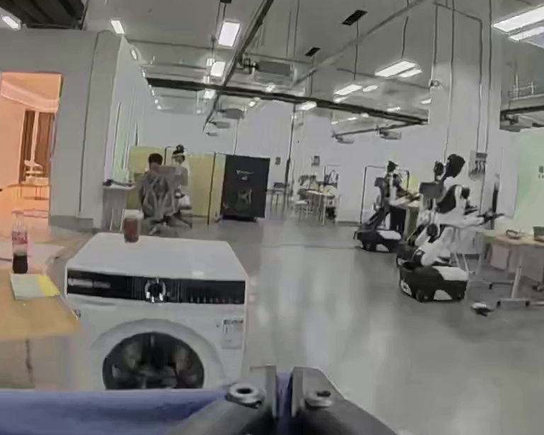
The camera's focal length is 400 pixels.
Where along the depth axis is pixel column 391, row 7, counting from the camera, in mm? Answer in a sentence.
The distance between the lens and pixel column 391, row 7 is 7767 mm.
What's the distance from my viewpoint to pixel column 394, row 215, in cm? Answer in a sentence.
The camera is separated from pixel column 394, row 215 by 693.3 cm.
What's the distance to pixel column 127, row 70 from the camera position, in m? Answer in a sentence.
Looking through the camera, pixel column 127, row 70 is about 6.382 m away.
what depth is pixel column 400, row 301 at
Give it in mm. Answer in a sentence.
The distance from the camera to pixel column 400, row 301 is 4006 mm.
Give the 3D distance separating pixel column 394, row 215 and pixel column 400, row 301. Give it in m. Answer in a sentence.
Going straight from pixel column 394, row 215 to pixel column 400, row 301 covers 3.179 m.
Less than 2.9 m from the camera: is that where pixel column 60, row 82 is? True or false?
false
